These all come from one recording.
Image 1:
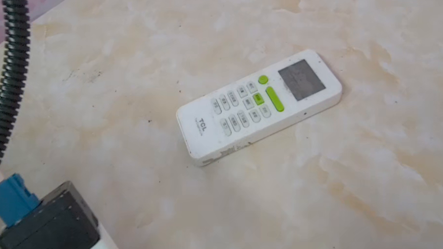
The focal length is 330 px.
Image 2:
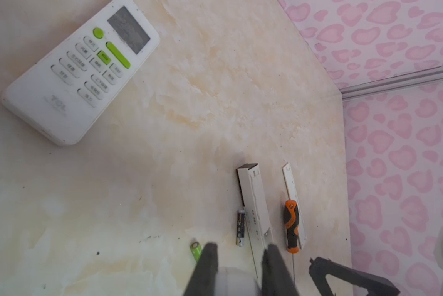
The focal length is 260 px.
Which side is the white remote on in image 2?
Left

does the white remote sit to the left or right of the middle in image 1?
Right

